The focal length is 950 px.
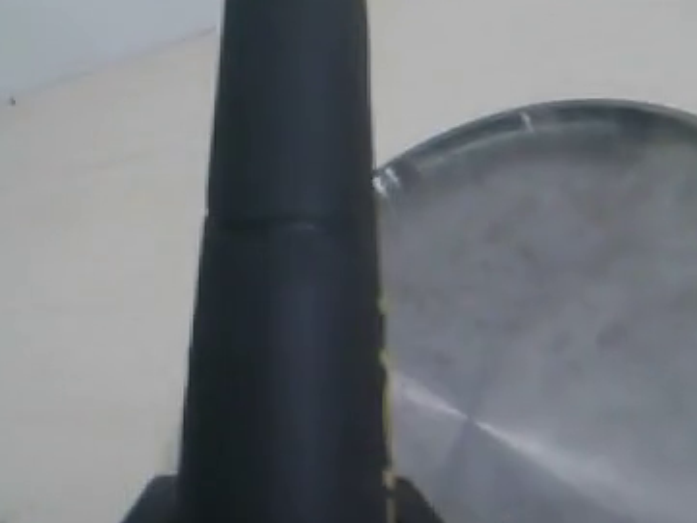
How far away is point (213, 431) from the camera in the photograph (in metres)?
0.09

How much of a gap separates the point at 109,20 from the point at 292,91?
0.61 m

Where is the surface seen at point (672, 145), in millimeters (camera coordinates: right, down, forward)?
(115, -41, 351)

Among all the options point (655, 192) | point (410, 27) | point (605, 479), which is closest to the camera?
point (605, 479)

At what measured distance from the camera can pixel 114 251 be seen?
578 millimetres

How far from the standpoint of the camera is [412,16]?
0.52m

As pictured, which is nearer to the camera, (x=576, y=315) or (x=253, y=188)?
(x=253, y=188)

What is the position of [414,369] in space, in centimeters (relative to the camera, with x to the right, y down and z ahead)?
(2.6, 4.3, 37.9)

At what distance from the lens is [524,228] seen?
37.9 cm

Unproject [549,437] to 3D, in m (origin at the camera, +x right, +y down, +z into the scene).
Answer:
(0.067, 0.059, 0.328)

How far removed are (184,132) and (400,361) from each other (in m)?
0.28

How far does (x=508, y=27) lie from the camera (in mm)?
468

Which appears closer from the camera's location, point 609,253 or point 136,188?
point 609,253

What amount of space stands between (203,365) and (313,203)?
20mm

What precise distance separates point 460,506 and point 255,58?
0.26m

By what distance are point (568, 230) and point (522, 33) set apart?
0.13m

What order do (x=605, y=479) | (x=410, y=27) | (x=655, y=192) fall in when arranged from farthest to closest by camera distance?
(x=410, y=27), (x=655, y=192), (x=605, y=479)

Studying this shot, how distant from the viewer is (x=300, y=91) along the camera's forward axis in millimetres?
104

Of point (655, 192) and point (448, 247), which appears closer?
point (655, 192)

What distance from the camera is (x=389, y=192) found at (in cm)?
43.1

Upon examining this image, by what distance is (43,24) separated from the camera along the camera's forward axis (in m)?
0.70

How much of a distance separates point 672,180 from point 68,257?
39.6 cm

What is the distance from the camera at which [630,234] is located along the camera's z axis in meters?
0.35
